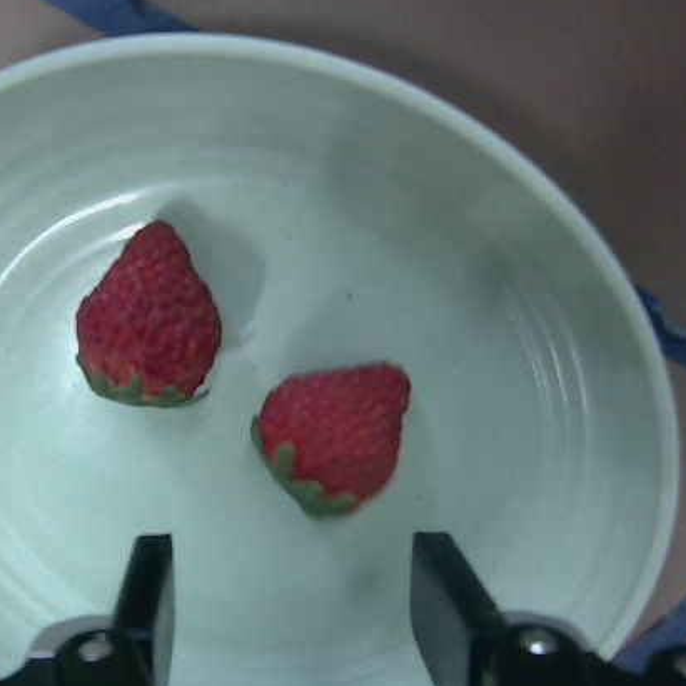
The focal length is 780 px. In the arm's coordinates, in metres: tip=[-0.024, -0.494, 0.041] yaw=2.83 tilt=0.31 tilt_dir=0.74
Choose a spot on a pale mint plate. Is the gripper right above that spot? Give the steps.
Pale mint plate: at (361, 227)
Going straight down, the gripper lands at: (306, 508)
Offset right in the picture ≈ 0.009 m
Offset up in the picture ≈ 0.063 m
Picture right, in the arm's axes = (cos(yaw), sin(yaw)) = (cos(2.83), sin(2.83)) = (-0.952, 0.307)
Picture up, in the arm's axes = (-sin(yaw), cos(yaw)) = (-0.307, -0.952)
Move = offset right · picture right + offset up · picture up = 0.009 · (-0.952, 0.307) + 0.063 · (-0.307, -0.952) = (-0.028, -0.057) m
New position = tip + move = (-0.024, -0.494) + (-0.028, -0.057) = (-0.052, -0.551) m
Length of the move = √((-0.028)² + (-0.057)²) = 0.064 m
Lined up (within 0.02 m)? 0.064 ≥ 0.02, so no
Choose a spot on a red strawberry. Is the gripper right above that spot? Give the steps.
Red strawberry: at (149, 324)
Going straight down, the gripper lands at: (306, 508)
Offset right in the picture ≈ -0.032 m
Offset up in the picture ≈ 0.046 m
Picture right, in the arm's axes = (cos(yaw), sin(yaw)) = (cos(2.83), sin(2.83)) = (-0.952, 0.307)
Picture up, in the arm's axes = (-sin(yaw), cos(yaw)) = (-0.307, -0.952)
Move = offset right · picture right + offset up · picture up = -0.032 · (-0.952, 0.307) + 0.046 · (-0.307, -0.952) = (0.016, -0.054) m
New position = tip + move = (-0.024, -0.494) + (0.016, -0.054) = (-0.008, -0.548) m
Length of the move = √(0.016² + (-0.054)²) = 0.056 m
Lined up (within 0.02 m)? 0.056 ≥ 0.02, so no
